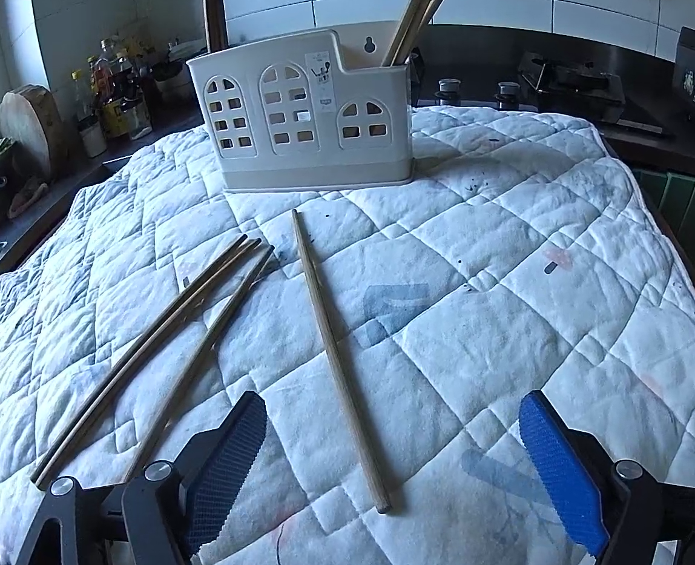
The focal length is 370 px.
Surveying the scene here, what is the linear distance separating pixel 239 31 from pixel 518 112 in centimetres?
93.5

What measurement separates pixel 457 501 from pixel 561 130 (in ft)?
1.47

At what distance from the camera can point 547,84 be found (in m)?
0.59

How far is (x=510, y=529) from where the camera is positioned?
0.11 metres

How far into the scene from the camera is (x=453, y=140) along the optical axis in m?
0.38

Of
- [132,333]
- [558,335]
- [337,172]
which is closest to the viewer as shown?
[558,335]

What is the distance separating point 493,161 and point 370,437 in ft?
0.95

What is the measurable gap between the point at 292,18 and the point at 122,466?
3.712 feet

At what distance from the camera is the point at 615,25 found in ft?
2.07

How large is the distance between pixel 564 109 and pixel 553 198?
0.40 metres

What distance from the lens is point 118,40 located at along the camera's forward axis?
846 millimetres

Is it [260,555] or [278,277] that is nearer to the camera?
[260,555]

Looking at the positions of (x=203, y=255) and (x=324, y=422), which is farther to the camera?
(x=203, y=255)

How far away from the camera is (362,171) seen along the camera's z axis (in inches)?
12.51

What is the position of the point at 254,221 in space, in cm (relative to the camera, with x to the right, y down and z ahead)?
(-8.0, -5.1, 30.9)

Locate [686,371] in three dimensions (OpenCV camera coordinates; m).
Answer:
(0.185, 0.048, 0.137)

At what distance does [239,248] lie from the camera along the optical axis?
277 millimetres

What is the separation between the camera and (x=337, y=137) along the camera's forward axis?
299mm

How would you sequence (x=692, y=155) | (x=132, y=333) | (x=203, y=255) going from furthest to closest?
(x=692, y=155) → (x=203, y=255) → (x=132, y=333)

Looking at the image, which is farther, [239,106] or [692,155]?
[692,155]

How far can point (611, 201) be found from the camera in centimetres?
26.1

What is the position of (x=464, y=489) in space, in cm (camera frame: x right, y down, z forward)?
(4.6, 8.5, 13.1)

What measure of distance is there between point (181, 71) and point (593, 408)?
111.5cm
